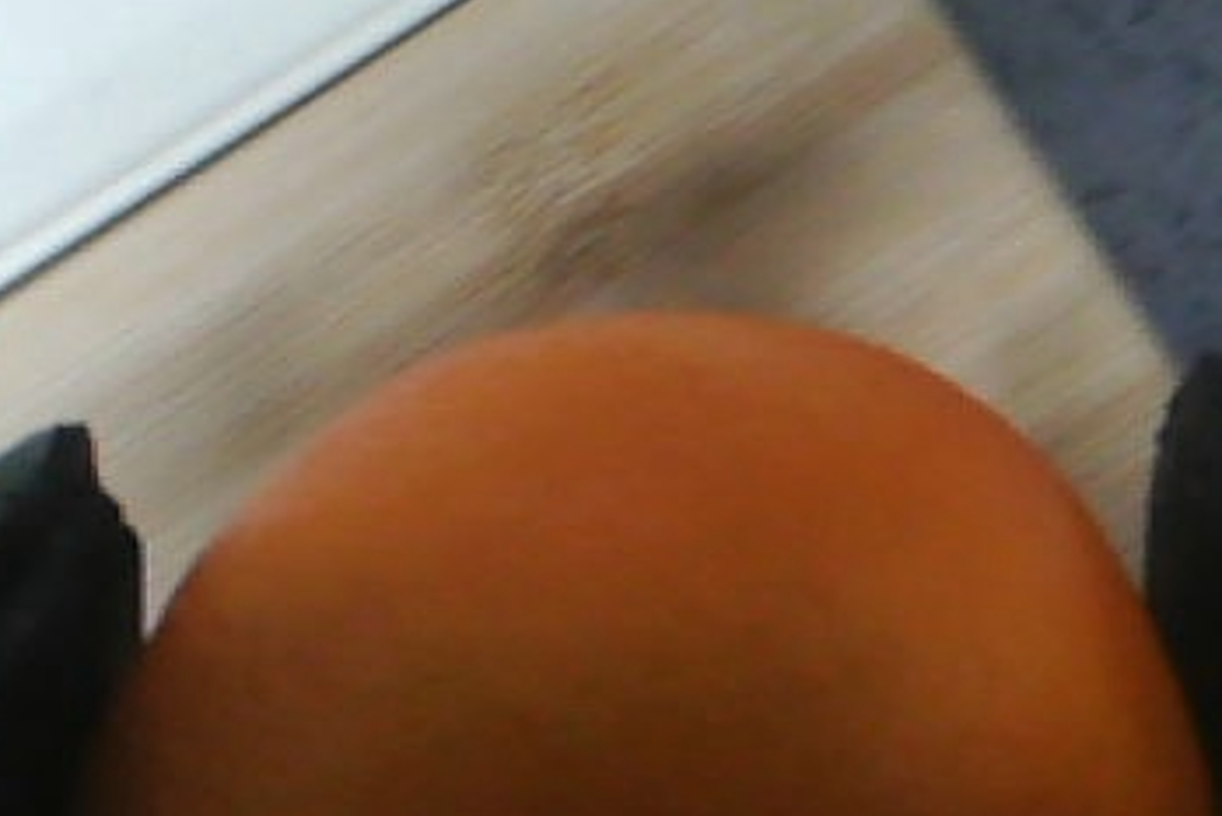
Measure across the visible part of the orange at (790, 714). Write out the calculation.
Physical span ≈ 6.1 cm
Opposite edges: (117, 714), (1185, 714)
Span in pixels = 1185 − 117 = 1068 px
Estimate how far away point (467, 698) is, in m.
0.09
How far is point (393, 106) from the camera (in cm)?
18.2
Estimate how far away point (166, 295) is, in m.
0.18
